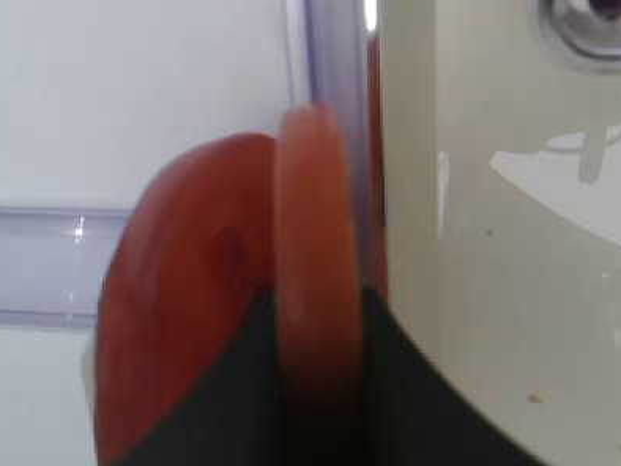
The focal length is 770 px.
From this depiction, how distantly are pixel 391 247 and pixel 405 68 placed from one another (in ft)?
0.140

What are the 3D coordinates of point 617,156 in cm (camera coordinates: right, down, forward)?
(6.3, -1.6, 15.9)

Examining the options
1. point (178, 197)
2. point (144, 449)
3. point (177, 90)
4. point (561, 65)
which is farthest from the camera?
point (177, 90)

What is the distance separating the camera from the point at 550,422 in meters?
0.190

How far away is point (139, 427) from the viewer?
0.126m

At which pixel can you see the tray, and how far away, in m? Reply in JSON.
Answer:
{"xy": [517, 343], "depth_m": 0.183}

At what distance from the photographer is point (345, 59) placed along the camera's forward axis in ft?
0.539

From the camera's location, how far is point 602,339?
0.582 feet

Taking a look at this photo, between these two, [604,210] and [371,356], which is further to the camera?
[604,210]

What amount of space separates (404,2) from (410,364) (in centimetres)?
8.9

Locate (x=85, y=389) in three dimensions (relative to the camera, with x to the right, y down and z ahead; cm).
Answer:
(-6.3, 4.4, 22.3)

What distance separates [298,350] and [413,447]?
22 mm

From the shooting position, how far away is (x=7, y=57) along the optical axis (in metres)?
0.185

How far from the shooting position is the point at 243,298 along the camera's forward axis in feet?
0.459

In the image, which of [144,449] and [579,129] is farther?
[579,129]

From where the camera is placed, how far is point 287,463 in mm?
96

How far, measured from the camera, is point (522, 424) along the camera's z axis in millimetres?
192

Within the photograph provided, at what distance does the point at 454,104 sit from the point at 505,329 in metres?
0.056

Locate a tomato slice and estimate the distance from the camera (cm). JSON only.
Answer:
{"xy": [316, 249], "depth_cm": 9.3}
